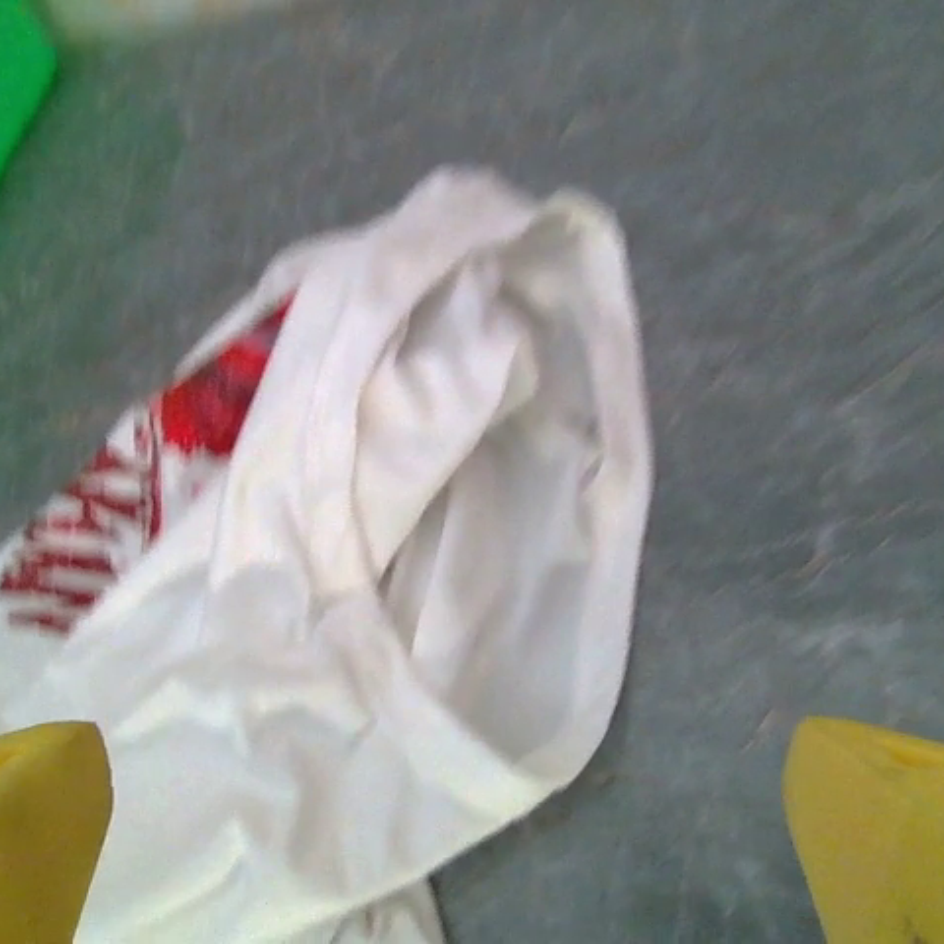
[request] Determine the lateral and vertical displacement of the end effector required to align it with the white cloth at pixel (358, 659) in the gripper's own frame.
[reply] 2.7 cm left / 8.8 cm down
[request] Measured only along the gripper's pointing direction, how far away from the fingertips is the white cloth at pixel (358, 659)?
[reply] 12.2 cm
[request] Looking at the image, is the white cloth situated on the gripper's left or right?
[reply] Left
